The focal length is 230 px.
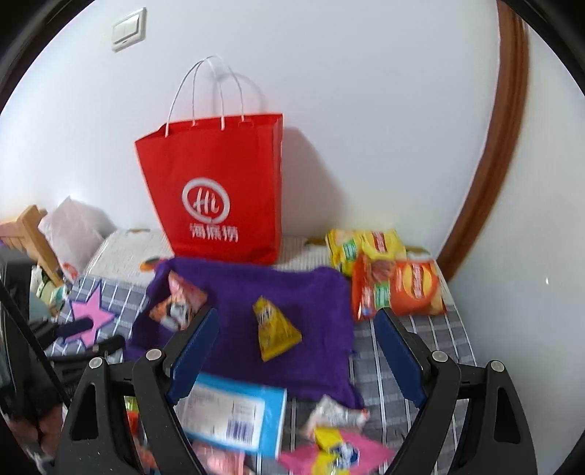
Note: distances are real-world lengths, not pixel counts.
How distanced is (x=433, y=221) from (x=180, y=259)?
0.593 meters

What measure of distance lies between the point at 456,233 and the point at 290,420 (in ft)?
1.902

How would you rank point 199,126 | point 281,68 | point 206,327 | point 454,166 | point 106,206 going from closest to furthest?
point 206,327
point 281,68
point 199,126
point 454,166
point 106,206

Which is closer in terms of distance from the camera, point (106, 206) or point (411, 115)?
point (411, 115)

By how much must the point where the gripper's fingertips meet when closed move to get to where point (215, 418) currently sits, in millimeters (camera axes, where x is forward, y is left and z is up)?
(62, 94, -157)

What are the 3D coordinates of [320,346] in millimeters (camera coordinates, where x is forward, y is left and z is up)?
(324, -37, -151)

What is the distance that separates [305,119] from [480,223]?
0.486 meters

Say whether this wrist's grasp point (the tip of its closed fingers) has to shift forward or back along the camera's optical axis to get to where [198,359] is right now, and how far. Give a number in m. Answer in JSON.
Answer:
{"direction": "back", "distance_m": 0.050}

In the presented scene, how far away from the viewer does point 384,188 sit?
1.472 feet

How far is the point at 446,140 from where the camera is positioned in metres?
0.357

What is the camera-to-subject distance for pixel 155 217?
0.492 meters

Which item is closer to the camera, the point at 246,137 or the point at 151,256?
the point at 246,137

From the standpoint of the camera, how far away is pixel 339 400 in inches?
9.53

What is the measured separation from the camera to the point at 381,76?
0.949 feet

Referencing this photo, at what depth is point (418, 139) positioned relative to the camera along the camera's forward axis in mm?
367

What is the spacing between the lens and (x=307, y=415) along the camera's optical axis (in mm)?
247

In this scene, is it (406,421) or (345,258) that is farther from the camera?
(345,258)

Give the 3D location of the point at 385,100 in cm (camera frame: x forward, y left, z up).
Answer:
(32.1, -16.1, 27.0)

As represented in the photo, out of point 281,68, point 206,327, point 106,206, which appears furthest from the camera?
point 106,206

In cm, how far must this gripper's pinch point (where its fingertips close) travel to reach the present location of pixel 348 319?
22.3

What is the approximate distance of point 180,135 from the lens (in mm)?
256

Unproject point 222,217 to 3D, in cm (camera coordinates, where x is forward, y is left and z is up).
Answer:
(35.2, 12.2, 5.2)

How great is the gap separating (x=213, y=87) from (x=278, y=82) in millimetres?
117

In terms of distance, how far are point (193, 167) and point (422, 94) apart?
1.396 ft

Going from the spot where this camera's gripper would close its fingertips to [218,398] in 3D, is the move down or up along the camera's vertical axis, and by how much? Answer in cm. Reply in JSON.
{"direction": "down", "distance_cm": 13.9}

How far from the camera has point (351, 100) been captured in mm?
327

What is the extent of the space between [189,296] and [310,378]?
22.6 cm
